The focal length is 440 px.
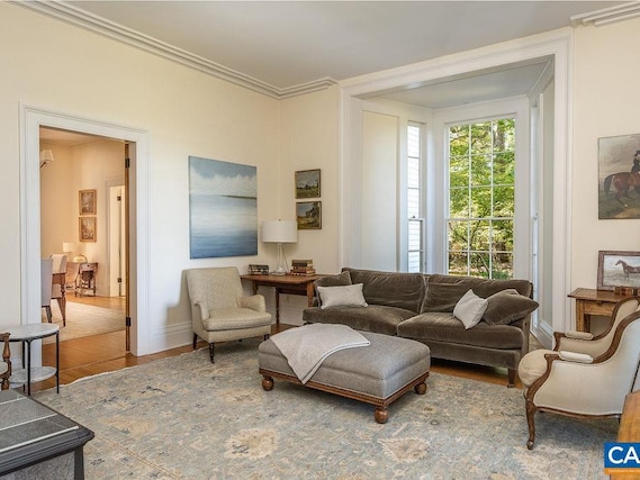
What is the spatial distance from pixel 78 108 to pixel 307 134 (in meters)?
2.87

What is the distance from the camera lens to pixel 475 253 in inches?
269

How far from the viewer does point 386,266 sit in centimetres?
656

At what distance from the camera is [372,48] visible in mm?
4756

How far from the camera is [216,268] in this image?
203 inches

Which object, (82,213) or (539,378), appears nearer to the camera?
(539,378)

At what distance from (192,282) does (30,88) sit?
7.63 ft

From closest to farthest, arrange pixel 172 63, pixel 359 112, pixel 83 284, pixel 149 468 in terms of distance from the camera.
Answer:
pixel 149 468 < pixel 172 63 < pixel 359 112 < pixel 83 284

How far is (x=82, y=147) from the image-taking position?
8.87 m

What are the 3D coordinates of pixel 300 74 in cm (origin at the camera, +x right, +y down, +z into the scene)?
(-24, -208, 551)

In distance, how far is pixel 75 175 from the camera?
9.05m

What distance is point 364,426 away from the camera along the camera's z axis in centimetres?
284

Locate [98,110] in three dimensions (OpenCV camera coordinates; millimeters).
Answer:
(-2122, -1239, 4192)

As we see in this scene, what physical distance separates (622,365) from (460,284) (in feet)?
6.96

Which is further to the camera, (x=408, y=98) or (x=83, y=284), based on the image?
(x=83, y=284)

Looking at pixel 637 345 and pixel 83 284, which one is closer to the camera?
pixel 637 345

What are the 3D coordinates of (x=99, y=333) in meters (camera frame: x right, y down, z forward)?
(-2.80, 1.19, 5.56)

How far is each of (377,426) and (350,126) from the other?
395 cm

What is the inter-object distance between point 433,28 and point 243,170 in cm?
280

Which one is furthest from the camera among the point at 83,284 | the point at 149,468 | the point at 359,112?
the point at 83,284

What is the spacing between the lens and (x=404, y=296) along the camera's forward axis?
4820 millimetres

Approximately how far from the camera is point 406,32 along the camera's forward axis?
4337mm

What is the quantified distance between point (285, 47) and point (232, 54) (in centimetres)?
64
